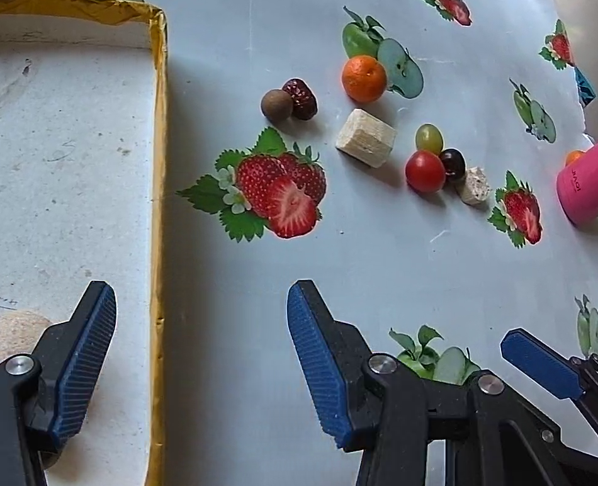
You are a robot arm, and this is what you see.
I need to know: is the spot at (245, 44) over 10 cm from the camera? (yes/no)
yes
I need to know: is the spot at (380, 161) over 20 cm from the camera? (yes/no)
yes
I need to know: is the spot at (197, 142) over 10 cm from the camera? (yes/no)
yes
